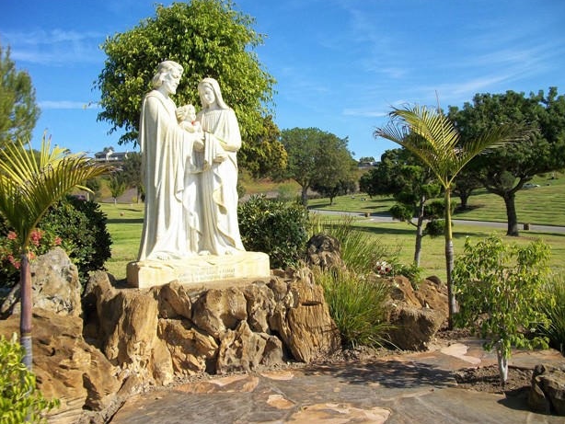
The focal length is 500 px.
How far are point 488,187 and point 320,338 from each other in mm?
21085

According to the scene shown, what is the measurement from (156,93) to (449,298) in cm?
491

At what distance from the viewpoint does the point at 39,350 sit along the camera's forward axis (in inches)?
181

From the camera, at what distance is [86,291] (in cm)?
623

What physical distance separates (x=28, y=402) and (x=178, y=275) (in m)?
3.60

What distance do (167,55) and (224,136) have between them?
9.86m

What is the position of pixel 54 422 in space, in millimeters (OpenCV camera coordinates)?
(-2022, 1871, 4426)

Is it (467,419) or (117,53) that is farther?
(117,53)

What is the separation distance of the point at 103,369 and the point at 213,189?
282cm

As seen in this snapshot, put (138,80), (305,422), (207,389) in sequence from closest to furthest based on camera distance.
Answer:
1. (305,422)
2. (207,389)
3. (138,80)

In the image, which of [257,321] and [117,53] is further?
[117,53]

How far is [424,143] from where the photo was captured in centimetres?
764

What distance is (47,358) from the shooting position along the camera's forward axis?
456 centimetres

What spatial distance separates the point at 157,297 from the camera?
231 inches

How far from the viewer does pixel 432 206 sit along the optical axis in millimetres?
11500

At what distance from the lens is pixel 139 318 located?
534 cm

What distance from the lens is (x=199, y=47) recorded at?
1510 centimetres

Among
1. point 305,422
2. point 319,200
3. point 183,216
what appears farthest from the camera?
point 319,200

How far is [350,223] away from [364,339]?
12.0ft

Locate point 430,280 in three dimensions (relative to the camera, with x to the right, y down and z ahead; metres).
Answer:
(2.65, 1.24, 8.95)

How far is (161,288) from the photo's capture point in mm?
5906

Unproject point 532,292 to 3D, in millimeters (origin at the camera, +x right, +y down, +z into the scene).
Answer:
(2531, 821, 5051)

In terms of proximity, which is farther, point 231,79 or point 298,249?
point 231,79
